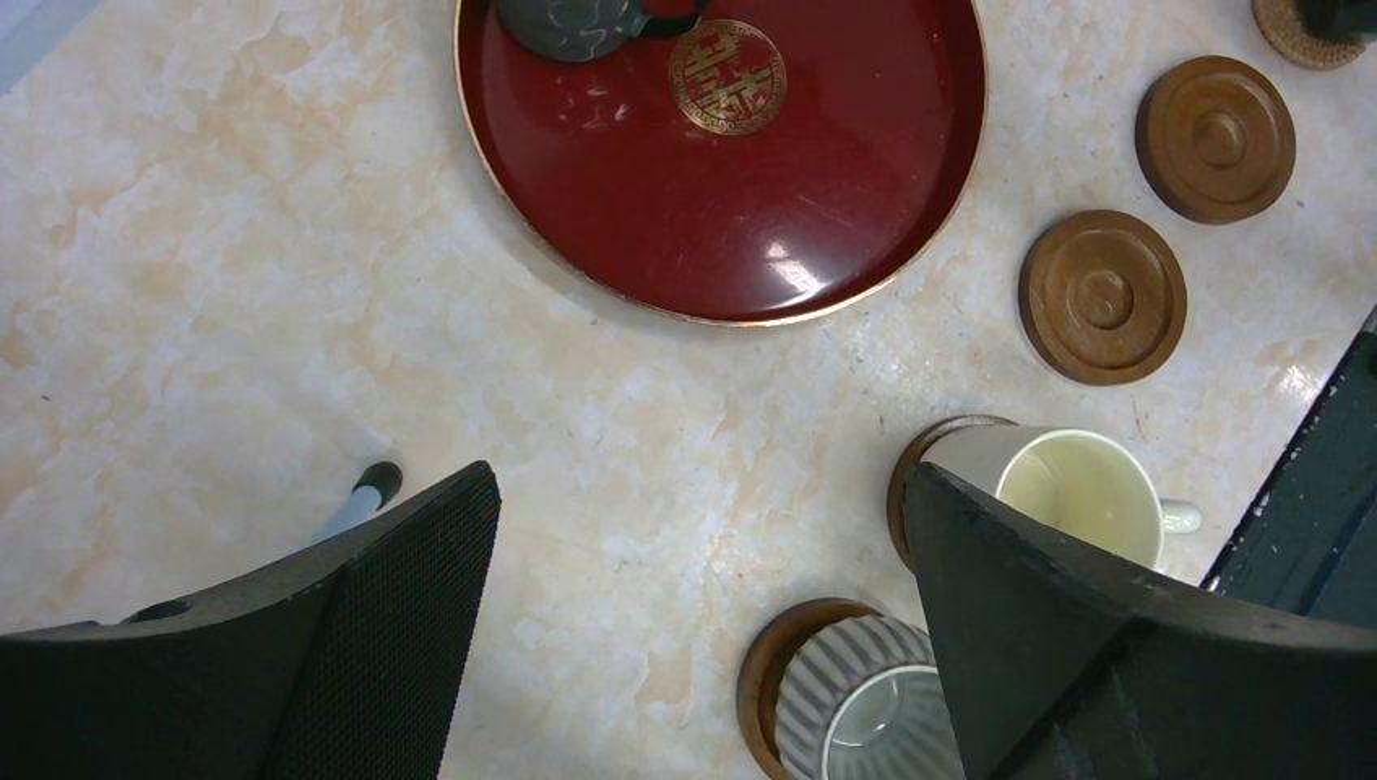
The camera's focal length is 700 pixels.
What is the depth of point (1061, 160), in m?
0.44
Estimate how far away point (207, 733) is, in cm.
6.0
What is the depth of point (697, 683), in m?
0.39
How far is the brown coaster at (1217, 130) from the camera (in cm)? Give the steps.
Actual size: about 10.7 cm
Opposite edges: (1179, 67), (1253, 216)
Size in pixels = sqrt((1253 - 1179)^2 + (216 - 67)^2) = 166 px
Depth = focal length * actual size / size in pixels = 700 * 10.7 / 166 = 45.1 cm
